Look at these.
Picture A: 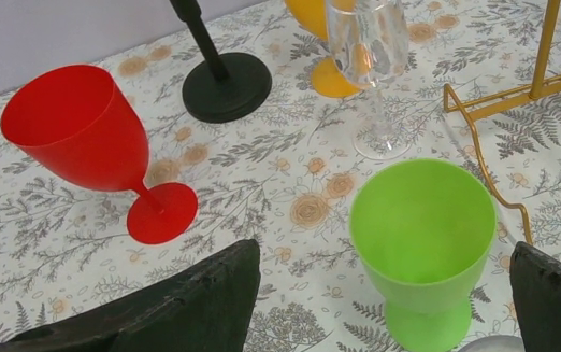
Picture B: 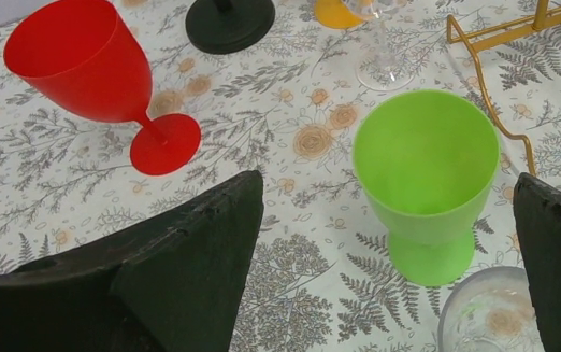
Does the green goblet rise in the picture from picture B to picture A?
no
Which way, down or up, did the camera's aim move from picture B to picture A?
up
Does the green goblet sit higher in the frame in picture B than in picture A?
yes
